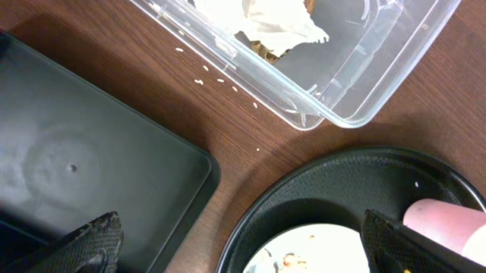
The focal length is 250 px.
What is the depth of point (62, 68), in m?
0.240
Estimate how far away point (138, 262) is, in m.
0.268
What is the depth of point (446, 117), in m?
0.301
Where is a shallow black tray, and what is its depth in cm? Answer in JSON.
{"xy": [360, 179], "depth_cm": 29.0}
